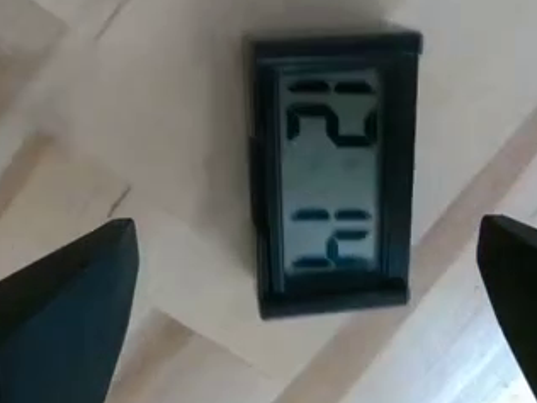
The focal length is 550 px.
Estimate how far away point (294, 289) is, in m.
0.12
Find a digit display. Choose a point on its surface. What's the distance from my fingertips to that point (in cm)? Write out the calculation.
Where the fingertips would meet: pixel (321, 237), depth ≈ 10.9 cm
Digit display: pixel (333, 174), depth ≈ 11.6 cm
Forward = object depth − fingertip depth = 11.6 − 10.9 = 0.7 cm
Right of the fingertips ≈ 0.3 cm
Down from the fingertips ≈ -1.2 cm
Straight-line distance = √(forward² + right² + down²) = √(0.7² + 0.3² + (-1.2)²) = 1.4 cm
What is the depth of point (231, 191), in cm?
12.7
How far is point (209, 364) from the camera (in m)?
0.14
